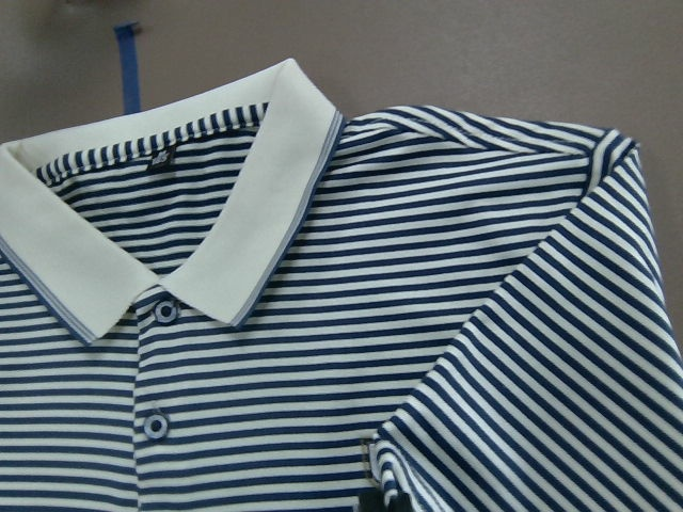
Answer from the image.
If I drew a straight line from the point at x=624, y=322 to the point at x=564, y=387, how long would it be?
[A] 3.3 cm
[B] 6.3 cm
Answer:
A
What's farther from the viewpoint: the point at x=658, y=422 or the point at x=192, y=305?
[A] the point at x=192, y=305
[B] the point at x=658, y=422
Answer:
A
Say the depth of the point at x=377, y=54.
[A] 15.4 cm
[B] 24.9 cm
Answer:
B
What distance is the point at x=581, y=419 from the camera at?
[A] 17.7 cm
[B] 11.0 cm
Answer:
A
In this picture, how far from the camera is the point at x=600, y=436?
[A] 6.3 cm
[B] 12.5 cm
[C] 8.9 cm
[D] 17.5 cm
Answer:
D
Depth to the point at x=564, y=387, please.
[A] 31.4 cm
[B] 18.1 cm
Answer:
B
